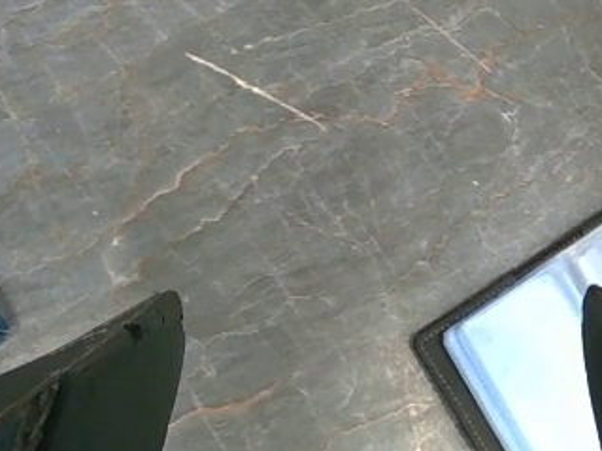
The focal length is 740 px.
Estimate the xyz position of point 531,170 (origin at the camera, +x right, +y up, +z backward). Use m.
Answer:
(0.112, 0.027, -0.350)

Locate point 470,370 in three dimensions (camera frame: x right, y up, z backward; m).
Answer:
(0.076, -0.065, -0.323)

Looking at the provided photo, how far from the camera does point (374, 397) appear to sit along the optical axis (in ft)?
1.057

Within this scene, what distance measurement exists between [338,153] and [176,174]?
0.235ft

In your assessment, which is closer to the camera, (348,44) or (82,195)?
(82,195)

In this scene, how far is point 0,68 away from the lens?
318 mm

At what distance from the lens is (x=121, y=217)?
12.47 inches

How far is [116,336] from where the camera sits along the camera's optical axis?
0.397 ft

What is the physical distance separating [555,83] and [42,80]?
23.8 centimetres

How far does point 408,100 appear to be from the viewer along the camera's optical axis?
345mm

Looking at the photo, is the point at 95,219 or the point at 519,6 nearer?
the point at 95,219

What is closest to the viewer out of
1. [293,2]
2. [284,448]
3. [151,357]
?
[151,357]

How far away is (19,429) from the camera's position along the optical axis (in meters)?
0.088

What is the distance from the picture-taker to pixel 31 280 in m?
0.308

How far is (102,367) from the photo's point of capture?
0.366ft

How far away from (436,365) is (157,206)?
0.139 m

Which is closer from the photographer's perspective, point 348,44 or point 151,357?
point 151,357

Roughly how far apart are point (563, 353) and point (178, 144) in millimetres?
196

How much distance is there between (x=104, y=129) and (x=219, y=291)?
0.083m

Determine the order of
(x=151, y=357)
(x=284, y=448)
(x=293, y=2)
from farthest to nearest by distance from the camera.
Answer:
(x=293, y=2)
(x=284, y=448)
(x=151, y=357)

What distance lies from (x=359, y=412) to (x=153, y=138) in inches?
5.78

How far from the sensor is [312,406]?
31.8 cm

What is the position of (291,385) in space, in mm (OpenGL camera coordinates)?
(-3, -68, -318)
